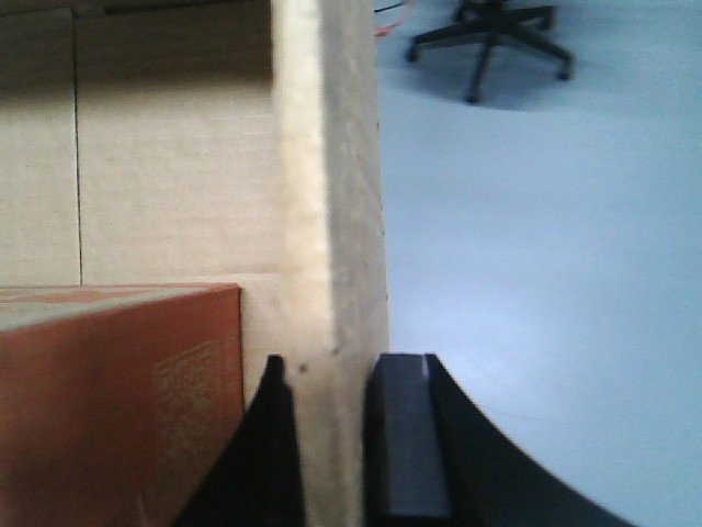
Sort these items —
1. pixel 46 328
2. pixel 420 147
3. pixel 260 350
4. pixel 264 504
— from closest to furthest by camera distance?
pixel 264 504
pixel 46 328
pixel 260 350
pixel 420 147

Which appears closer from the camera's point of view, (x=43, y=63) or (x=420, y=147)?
(x=43, y=63)

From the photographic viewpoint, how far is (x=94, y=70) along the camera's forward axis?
0.904ft

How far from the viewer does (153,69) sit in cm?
26.9

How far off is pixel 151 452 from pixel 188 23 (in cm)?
20.0

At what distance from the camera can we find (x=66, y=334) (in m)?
0.16

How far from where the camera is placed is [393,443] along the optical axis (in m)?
0.09

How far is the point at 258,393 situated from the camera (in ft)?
0.32

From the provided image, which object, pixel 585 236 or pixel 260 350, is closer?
pixel 260 350

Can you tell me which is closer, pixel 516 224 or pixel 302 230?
pixel 302 230

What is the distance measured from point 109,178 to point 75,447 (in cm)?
14.2

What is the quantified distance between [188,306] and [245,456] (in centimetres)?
16.2

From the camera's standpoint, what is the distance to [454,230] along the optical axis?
1.15 metres

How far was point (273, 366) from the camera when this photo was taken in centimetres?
10.7

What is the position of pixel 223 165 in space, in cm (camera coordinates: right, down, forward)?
(-6.1, -4.0, 26.3)

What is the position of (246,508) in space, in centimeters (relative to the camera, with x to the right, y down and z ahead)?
(-1.3, 3.3, 6.9)

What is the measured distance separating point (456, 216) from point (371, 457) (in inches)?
42.07

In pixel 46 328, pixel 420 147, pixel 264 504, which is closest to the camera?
pixel 264 504

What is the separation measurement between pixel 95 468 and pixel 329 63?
0.17 m

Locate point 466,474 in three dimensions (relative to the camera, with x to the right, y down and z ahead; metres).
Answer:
(0.015, 0.030, 0.071)

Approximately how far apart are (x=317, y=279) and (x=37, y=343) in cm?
11.0

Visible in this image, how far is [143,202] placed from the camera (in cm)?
26.8

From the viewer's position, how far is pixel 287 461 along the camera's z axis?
8.3 cm
